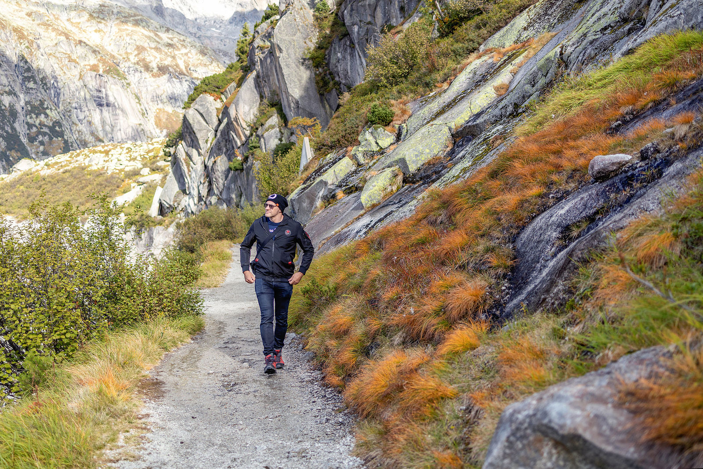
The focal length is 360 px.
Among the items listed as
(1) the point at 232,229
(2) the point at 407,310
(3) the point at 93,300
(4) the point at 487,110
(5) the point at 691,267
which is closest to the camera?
(5) the point at 691,267

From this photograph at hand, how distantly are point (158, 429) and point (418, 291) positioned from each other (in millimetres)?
3131

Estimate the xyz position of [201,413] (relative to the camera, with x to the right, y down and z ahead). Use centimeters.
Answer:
(-162, 193, 393)

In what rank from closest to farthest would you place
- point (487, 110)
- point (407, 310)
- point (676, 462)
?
point (676, 462), point (407, 310), point (487, 110)

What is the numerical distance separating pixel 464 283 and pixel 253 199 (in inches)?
1225

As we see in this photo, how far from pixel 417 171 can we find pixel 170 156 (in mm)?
59929

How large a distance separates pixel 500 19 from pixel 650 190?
15.6m

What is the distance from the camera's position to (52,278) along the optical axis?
223 inches

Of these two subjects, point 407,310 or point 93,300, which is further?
point 93,300

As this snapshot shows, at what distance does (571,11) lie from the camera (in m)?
11.7

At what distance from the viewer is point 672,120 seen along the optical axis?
153 inches

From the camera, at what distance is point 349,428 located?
356 cm

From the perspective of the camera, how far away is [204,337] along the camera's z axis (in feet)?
23.4

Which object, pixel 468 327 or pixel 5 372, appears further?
pixel 5 372

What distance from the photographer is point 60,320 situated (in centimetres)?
542

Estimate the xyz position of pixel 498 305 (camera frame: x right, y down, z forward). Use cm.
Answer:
(151, 73, 374)

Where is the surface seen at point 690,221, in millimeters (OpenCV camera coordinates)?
(2332, -91, 2512)

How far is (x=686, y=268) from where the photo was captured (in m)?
2.27

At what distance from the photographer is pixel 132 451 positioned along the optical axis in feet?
10.2

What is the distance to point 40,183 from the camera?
79.1 meters

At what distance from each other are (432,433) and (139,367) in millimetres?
4131

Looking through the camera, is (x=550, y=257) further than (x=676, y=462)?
Yes

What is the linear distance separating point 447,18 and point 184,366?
65.0 ft
